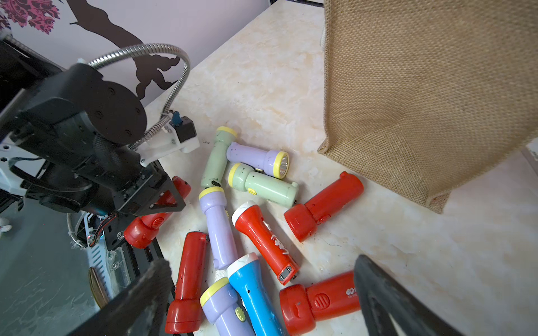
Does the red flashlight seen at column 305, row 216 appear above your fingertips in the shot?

Yes.

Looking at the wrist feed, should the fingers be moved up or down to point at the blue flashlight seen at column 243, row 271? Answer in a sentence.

Aiming the end effector at the blue flashlight seen at column 243, row 271 requires, in the camera image, a move down.

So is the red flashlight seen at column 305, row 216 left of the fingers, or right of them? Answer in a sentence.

Relative to my fingers, the red flashlight seen at column 305, row 216 is on my right.

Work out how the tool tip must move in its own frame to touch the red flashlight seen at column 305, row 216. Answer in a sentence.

Measured from the fingertips in the tool frame, the red flashlight seen at column 305, row 216 lies 6.0 cm right, 9.5 cm down and 14.3 cm forward.

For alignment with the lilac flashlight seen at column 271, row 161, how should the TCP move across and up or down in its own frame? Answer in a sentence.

Aligning the claw with the lilac flashlight seen at column 271, row 161 in the gripper's own frame takes 1.4 cm right and 5.5 cm down.

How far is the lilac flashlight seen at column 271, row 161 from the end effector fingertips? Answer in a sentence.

The gap from the gripper tips to the lilac flashlight seen at column 271, row 161 is around 23.2 cm.

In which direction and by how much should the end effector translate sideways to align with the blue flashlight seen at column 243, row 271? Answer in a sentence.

Centering the tool tip on the blue flashlight seen at column 243, row 271 calls for a sideways translation of 2.6 cm left.

